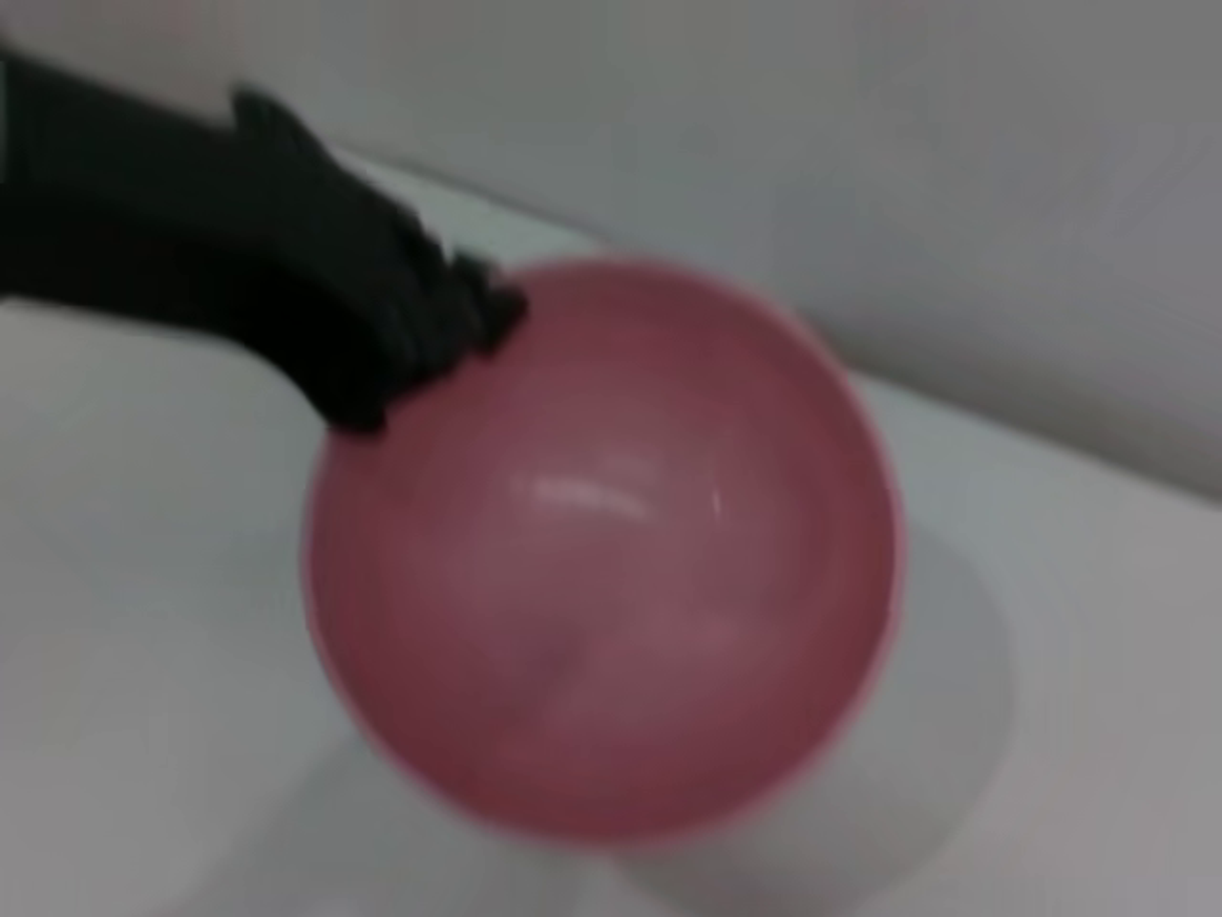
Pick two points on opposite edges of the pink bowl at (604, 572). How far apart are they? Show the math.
Real span ≈ 14.4 cm
Opposite edges: (391, 755), (837, 369)
Span in the image = √((837 - 391)² + (755 - 369)²) = 590 px
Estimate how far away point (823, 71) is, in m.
0.416
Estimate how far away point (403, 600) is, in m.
0.297
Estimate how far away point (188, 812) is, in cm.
36.3
